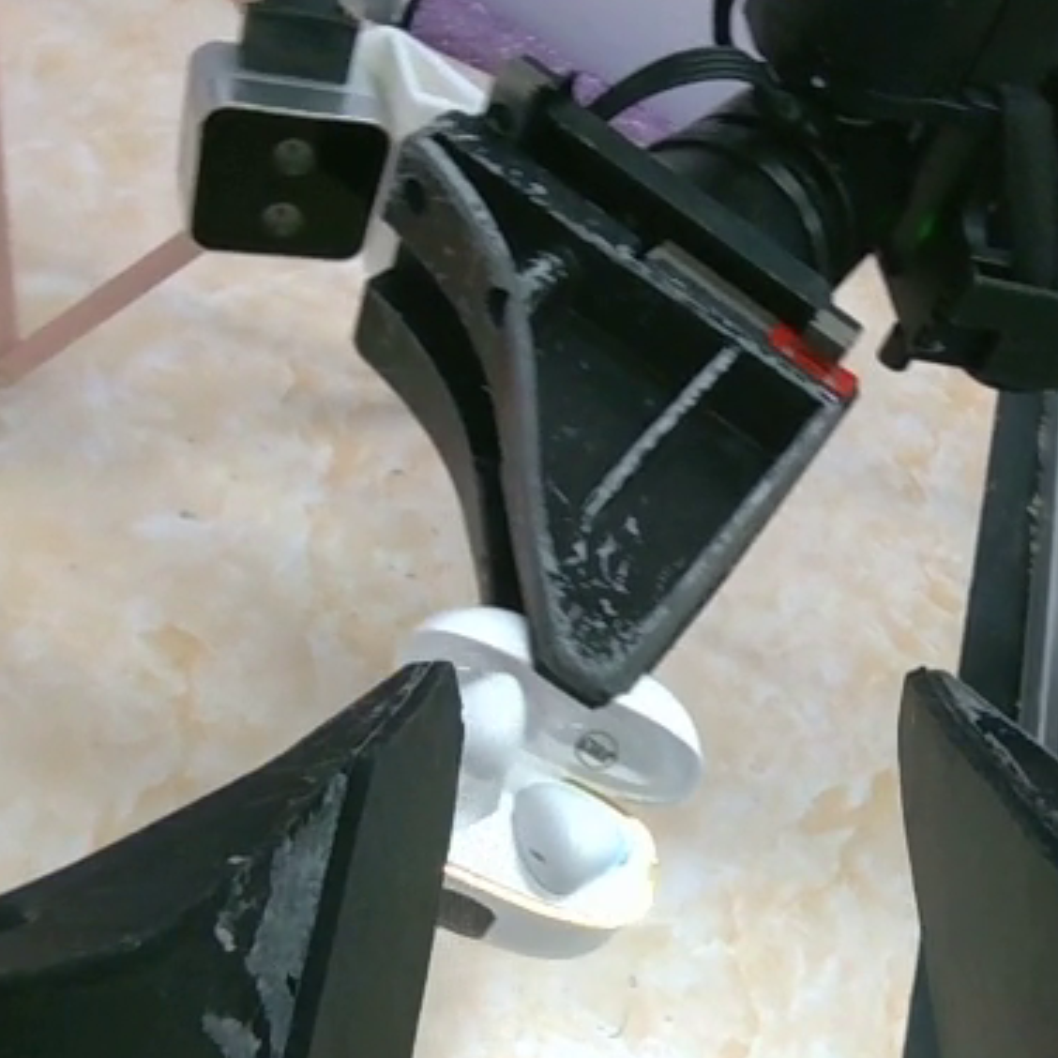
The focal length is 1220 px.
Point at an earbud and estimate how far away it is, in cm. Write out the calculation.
Pixel: (564, 823)
Edge pixels: (538, 784), (593, 879)
Span in the image = √((593 - 538)² + (879 - 784)²) = 110 px
True span ≈ 1.7 cm
Depth = focal length · true span / span in the image = 1220 · 1.7 / 110 = 18.9 cm
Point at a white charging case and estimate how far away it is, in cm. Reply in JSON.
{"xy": [620, 752], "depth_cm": 19.5}
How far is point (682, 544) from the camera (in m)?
0.211
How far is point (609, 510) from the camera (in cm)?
21.1
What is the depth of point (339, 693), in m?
0.419
